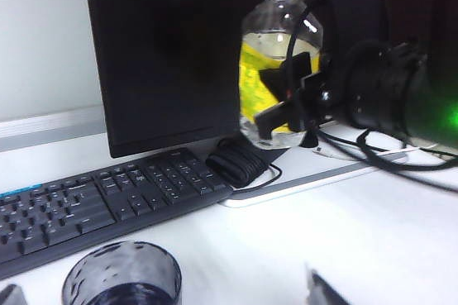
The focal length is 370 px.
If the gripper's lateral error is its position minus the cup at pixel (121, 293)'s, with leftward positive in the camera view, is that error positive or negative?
Negative

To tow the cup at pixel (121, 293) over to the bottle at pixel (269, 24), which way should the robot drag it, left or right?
Right

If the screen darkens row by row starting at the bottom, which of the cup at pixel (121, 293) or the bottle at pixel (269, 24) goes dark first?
The cup

